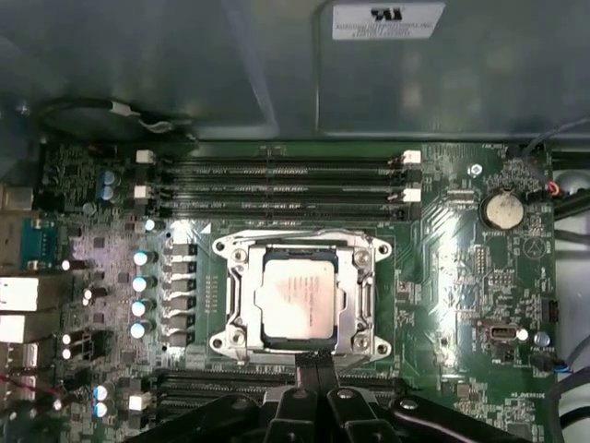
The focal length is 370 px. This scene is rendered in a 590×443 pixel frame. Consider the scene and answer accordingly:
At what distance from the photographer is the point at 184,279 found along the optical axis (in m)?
0.209

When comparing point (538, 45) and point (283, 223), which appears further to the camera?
point (283, 223)

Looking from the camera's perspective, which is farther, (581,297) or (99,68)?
(581,297)

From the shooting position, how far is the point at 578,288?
0.703ft

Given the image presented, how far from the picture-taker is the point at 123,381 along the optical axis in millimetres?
213

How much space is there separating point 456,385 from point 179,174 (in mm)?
198

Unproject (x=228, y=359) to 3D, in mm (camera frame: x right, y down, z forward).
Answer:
(-37, 77, 210)

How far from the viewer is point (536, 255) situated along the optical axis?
0.204m

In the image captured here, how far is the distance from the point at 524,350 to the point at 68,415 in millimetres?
265

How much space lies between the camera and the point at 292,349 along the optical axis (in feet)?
0.673

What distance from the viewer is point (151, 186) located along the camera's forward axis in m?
0.207

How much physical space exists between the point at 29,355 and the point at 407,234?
0.732ft

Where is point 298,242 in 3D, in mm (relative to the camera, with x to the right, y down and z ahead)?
(3, 10, 209)

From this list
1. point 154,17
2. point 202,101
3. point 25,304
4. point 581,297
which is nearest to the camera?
point 154,17

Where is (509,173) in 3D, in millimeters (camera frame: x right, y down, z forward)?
(124, -30, 208)

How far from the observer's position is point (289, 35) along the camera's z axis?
0.113 metres

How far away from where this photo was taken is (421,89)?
0.150m

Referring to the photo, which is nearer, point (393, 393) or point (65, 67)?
point (65, 67)

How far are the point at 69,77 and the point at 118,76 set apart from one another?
2.1 cm

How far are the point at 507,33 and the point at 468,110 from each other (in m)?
0.064

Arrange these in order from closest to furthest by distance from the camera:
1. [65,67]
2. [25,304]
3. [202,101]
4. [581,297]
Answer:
[65,67], [202,101], [25,304], [581,297]

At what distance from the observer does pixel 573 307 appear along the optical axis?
0.213 metres

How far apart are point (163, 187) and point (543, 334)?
0.753 feet
